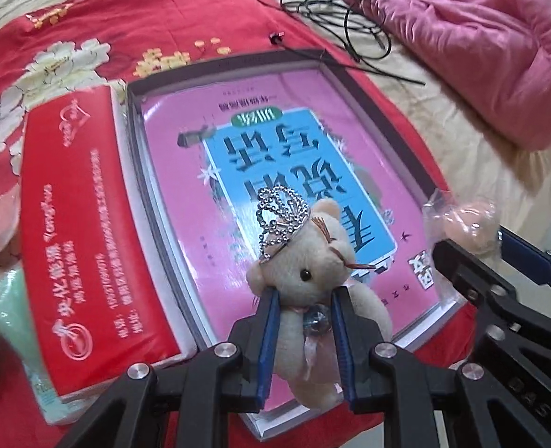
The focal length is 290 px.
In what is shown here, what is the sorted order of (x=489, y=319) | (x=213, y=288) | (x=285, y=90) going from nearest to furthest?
(x=489, y=319), (x=213, y=288), (x=285, y=90)

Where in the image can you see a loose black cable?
[343,14]

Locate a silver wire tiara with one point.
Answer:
(274,232)

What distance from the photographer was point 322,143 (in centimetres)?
26.3

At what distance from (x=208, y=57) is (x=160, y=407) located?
345 millimetres

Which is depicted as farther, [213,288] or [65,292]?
[213,288]

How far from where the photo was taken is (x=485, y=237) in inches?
5.06

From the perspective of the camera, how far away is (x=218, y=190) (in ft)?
0.741

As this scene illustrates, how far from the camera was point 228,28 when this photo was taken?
1.099 feet

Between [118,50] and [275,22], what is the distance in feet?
0.770

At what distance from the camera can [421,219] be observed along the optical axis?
0.247 meters

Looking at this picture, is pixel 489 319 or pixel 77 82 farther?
pixel 77 82

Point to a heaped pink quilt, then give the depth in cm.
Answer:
[489,10], 26.9 cm

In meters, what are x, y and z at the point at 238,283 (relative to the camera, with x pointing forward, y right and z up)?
(0.199, -0.026, -0.042)

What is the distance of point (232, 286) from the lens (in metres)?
0.197

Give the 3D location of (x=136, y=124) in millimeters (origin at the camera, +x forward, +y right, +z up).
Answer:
(229, -127, 88)

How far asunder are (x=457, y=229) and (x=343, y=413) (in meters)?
0.151

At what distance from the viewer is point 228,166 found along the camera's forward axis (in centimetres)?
23.6

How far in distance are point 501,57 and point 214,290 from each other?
46.8 cm

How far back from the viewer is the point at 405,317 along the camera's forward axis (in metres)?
0.203

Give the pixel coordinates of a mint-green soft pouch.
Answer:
[10, 301]
